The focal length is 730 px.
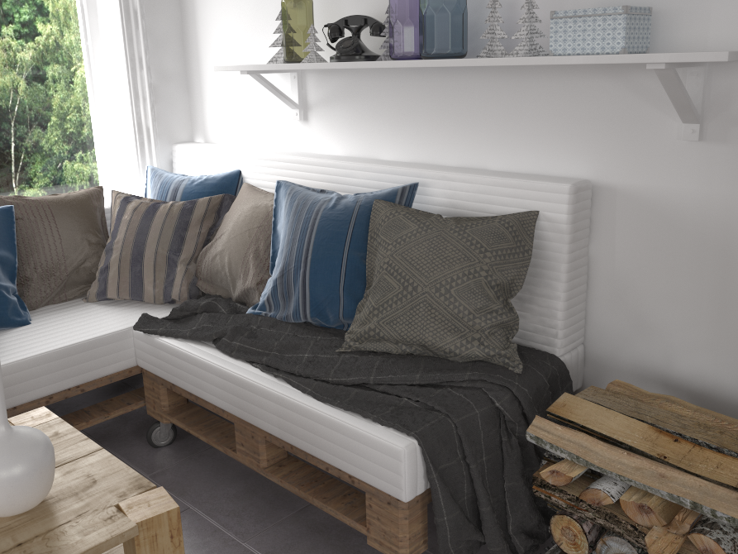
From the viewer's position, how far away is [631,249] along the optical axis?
2.00m

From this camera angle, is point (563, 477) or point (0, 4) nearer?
point (563, 477)

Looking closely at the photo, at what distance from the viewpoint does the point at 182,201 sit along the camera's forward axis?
278 centimetres

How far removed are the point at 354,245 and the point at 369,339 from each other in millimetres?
320

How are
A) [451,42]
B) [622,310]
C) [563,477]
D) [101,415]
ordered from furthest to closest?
[451,42] > [101,415] > [622,310] > [563,477]

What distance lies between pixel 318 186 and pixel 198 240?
48cm

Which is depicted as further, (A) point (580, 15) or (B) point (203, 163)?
(B) point (203, 163)

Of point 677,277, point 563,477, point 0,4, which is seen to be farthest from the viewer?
point 0,4

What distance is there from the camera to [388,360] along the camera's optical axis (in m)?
1.96

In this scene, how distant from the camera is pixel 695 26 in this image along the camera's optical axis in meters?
1.76

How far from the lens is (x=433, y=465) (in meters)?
1.67

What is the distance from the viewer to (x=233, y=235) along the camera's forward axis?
8.34ft

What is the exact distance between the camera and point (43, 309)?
2.63m

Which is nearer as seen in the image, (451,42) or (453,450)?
(453,450)

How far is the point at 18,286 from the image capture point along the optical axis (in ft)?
8.51

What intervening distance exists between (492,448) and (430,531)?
39 cm

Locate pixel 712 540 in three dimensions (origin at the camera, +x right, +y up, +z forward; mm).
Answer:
(645, -494, 1382)

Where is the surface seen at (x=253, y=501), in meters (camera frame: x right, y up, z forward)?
(-0.34, -0.67, 2.20)

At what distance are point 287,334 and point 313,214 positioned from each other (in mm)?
380

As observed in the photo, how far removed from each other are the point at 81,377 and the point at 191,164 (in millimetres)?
1207

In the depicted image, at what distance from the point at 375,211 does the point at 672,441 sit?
1.03 m

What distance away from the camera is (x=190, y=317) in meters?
2.41

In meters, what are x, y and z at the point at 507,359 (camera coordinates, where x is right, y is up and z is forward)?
(0.35, -0.21, 1.88)
